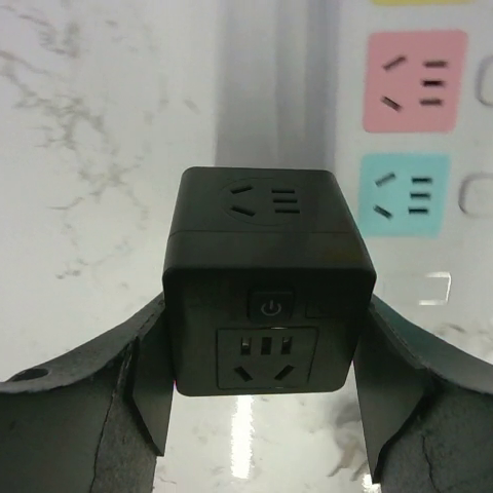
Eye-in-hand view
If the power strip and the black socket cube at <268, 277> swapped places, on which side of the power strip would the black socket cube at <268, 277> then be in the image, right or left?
Right
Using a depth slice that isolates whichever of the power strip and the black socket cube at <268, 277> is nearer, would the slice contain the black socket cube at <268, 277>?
Yes
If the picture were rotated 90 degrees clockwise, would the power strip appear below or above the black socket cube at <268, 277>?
Below
